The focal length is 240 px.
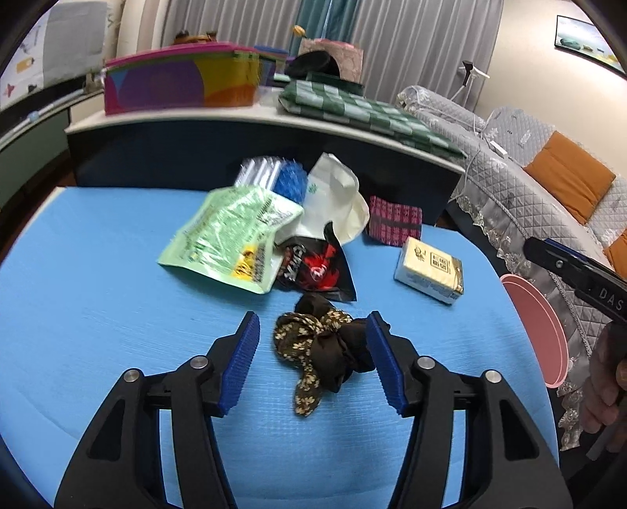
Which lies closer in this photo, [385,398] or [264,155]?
[385,398]

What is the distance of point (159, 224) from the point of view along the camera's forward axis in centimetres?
21.9

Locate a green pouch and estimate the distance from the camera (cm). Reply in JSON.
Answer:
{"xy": [231, 239], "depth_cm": 18.5}

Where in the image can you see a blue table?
(98, 333)

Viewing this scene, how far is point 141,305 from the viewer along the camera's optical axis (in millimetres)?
153

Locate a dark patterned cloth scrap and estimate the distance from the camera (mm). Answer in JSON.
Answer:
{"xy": [319, 345], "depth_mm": 136}

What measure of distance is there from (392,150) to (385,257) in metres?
0.125

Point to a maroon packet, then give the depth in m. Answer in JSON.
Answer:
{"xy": [394, 219], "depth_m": 0.275}

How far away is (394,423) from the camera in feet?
0.433

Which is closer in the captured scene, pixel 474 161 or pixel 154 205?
pixel 154 205

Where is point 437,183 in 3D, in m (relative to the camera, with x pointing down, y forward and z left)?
(-0.095, 0.281, -0.165)

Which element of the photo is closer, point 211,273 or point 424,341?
point 211,273

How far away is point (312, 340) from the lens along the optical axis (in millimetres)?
139

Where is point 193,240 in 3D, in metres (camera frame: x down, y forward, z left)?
(-0.012, 0.178, 0.097)

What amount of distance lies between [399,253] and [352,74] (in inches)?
26.79

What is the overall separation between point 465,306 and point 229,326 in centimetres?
24.1

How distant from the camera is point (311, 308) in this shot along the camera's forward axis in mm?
168

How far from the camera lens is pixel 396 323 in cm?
19.8

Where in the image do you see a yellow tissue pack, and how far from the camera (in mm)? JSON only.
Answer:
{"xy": [429, 270], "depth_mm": 217}

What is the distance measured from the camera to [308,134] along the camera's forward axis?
23.7 cm

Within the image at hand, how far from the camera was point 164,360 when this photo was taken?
0.430ft

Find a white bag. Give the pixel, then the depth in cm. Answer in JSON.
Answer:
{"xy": [333, 203], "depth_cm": 23.6}

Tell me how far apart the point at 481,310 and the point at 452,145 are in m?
0.222
